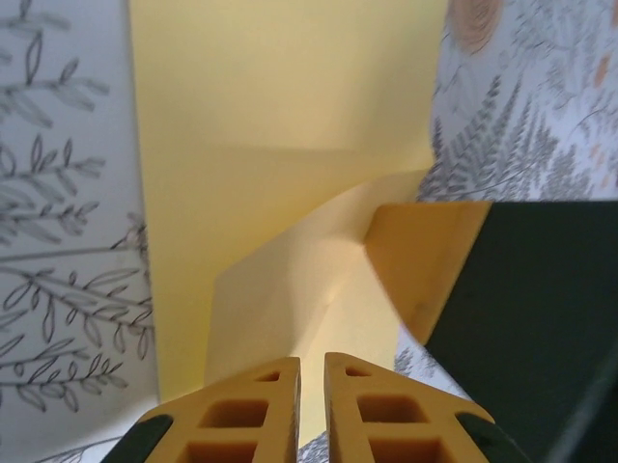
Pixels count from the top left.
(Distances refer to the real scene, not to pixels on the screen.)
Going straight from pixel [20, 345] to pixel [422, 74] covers 12.7 centimeters.
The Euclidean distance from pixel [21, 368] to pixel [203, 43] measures 7.1 centimeters.
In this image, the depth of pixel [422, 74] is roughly 12.3 centimeters.
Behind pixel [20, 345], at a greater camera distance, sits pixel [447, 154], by 7.8 centimeters.
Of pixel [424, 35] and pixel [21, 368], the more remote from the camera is pixel [424, 35].
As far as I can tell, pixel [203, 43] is 7.4 centimeters from the camera.
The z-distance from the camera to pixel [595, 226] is 6.9 centimeters.
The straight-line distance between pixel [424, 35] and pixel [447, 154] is 4.7 centimeters.
